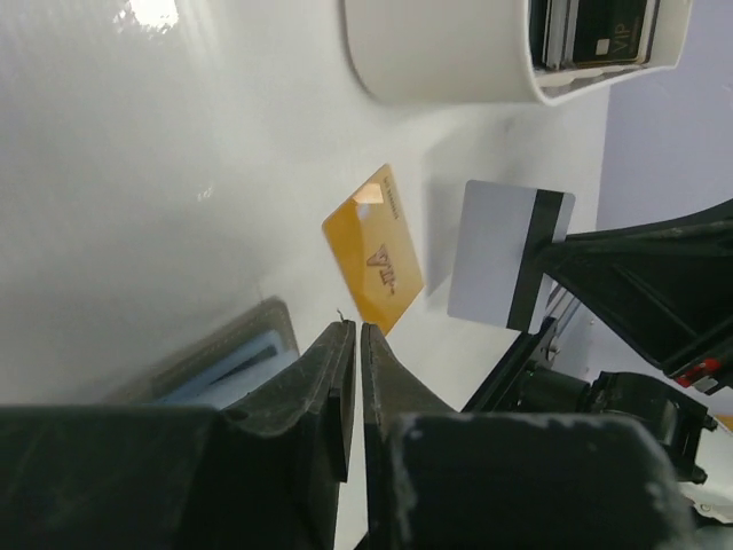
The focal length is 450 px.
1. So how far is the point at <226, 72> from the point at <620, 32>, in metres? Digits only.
0.339
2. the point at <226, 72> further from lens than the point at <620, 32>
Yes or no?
No
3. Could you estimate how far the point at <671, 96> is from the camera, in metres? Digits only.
0.518
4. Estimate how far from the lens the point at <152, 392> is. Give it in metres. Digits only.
0.151
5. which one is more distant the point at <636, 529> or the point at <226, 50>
point at <226, 50>
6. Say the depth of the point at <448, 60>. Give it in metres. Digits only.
0.156
